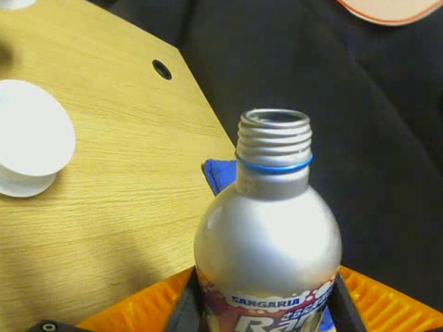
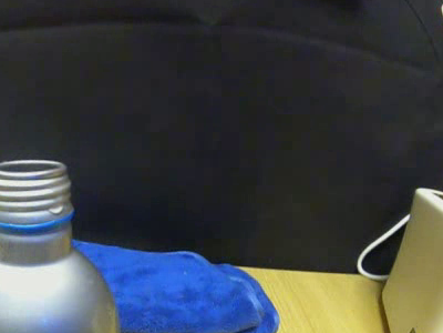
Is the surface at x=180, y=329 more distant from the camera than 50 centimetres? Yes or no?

No.

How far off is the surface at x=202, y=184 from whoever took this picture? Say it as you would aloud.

Thirty-seven centimetres.

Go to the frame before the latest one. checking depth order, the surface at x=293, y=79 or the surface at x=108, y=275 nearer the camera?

The surface at x=108, y=275.

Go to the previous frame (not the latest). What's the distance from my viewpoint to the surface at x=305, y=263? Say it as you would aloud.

Nine centimetres.

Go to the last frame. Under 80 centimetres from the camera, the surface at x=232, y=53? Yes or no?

Yes.

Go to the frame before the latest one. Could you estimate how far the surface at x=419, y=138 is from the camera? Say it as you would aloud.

Thirty-three centimetres.

